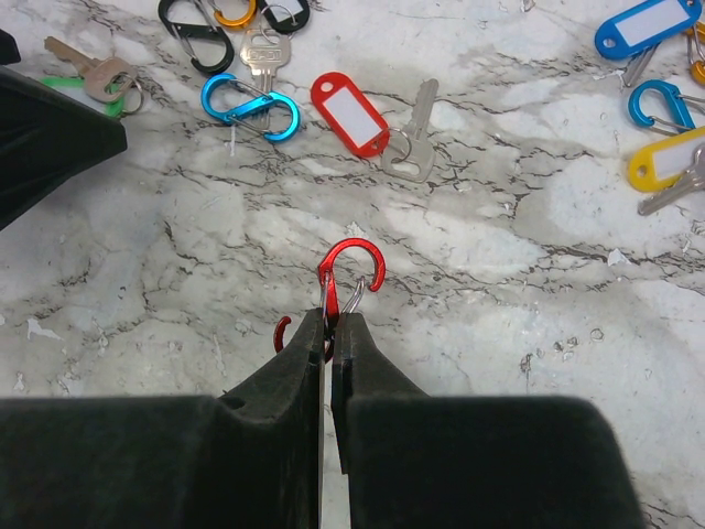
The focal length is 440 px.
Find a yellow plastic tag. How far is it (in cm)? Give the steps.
Location: (659, 164)
Edges: (662, 141), (676, 180)
Apparent size = √((676 - 662)² + (180 - 141)²) = 41 px
True size ≈ 2.0 cm
Depth = focal length × true size / apparent size = 440 × 2.0 / 41 = 21.5 cm
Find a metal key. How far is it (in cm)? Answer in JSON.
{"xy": [422, 154], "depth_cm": 20.7}
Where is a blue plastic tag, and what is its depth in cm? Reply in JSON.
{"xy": [654, 21], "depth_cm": 20.7}
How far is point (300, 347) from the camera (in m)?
0.11
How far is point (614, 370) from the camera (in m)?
0.20
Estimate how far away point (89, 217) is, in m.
0.21
